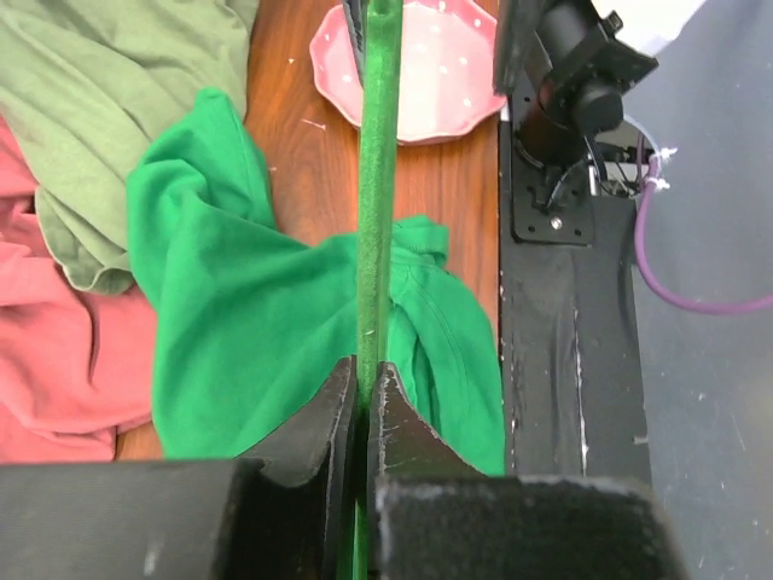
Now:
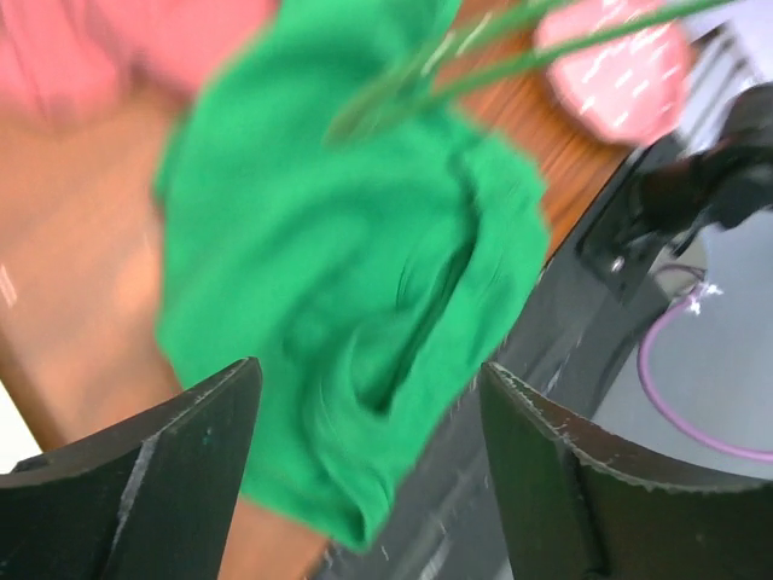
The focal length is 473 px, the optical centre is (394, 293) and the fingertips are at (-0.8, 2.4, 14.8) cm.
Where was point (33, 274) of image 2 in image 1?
out of view
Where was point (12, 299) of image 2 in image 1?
out of view
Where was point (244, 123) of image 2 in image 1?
[191, 407]
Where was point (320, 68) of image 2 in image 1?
[211, 326]
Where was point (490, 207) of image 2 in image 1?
[405, 299]
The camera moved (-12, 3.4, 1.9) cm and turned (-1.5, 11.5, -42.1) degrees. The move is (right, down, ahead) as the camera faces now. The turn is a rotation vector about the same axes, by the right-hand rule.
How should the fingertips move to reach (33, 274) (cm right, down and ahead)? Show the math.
Match in image 1: out of view, so can't triangulate
Depth ~ 24.2 cm
Right of the camera ~ -18.8 cm
Down from the camera ~ -1.0 cm
Offset = (right, down, depth) - fingertips = (-18.8, -1.0, 24.2) - (-0.8, 2.4, 14.8) = (-18.0, -3.4, 9.4) cm
Between the fingers? no
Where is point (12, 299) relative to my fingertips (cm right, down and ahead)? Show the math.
Match in image 1: out of view, so can't triangulate
Depth ~ 23.6 cm
Right of the camera ~ -19.4 cm
Down from the camera ~ 0.3 cm
Offset = (right, down, depth) - fingertips = (-19.4, 0.3, 23.6) - (-0.8, 2.4, 14.8) = (-18.6, -2.1, 8.8) cm
Between the fingers? no
